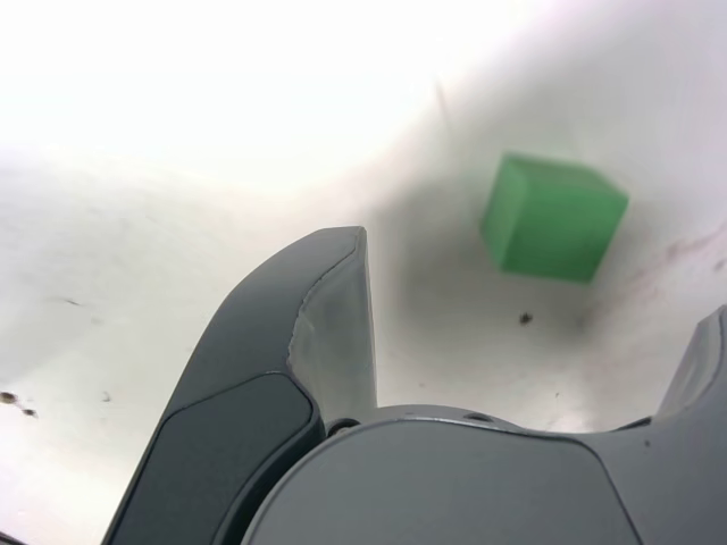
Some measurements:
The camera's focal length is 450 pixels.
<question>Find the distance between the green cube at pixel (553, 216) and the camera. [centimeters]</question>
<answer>17.3 cm</answer>
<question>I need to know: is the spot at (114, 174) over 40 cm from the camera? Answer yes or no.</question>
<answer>no</answer>
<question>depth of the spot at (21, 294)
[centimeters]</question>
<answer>24.5 cm</answer>
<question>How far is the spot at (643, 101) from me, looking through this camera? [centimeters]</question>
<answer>18.4 cm</answer>
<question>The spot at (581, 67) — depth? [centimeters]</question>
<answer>17.8 cm</answer>
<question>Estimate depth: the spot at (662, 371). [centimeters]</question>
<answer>26.1 cm</answer>
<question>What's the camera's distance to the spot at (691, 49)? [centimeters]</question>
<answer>17.4 cm</answer>
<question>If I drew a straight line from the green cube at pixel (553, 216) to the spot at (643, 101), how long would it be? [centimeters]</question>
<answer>6.7 cm</answer>
